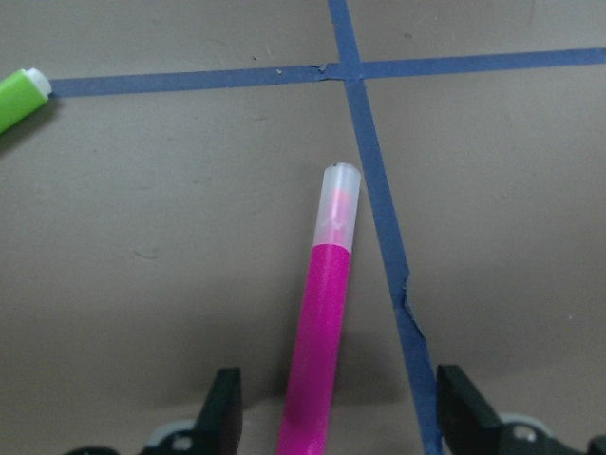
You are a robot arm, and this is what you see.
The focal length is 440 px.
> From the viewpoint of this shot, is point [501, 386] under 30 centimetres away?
yes
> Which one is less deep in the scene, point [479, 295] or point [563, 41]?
Point [479, 295] is nearer.
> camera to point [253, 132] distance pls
Depth: 19.7 centimetres.
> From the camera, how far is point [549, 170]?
Approximately 20.1 centimetres.
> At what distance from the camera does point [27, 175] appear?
About 18.2 centimetres from the camera.
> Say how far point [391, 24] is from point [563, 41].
It comes to 9.2 centimetres.
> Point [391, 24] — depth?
About 22.7 centimetres from the camera.
